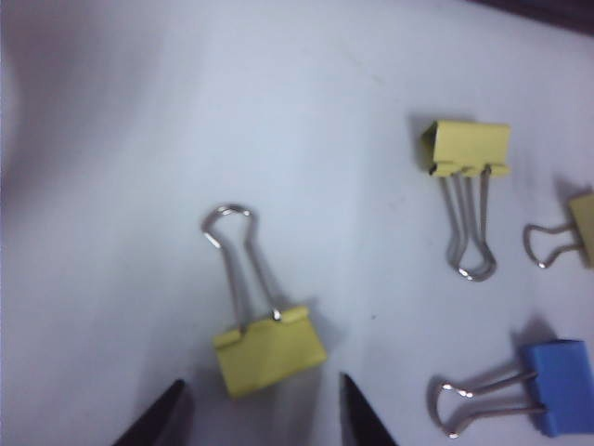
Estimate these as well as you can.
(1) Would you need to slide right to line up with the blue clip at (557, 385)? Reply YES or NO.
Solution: YES
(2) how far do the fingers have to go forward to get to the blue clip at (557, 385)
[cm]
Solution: 1.5
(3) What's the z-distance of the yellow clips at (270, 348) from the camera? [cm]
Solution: 10.2
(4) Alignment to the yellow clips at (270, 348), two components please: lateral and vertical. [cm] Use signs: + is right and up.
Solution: (0.1, 0.3)
